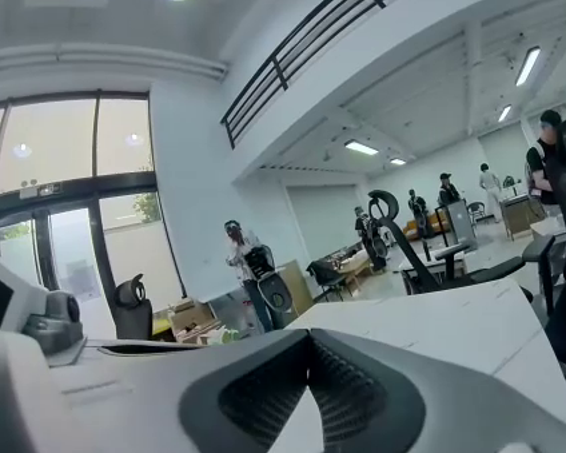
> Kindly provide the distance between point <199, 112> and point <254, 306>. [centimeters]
about 338.2 centimeters
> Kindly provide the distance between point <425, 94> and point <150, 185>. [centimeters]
about 444.3 centimeters
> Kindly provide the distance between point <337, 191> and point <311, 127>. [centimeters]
about 283.2 centimeters
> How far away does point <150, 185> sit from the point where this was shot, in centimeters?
about 288.9 centimeters
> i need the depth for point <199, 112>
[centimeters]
about 332.8 centimeters
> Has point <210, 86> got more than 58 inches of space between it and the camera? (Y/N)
Y
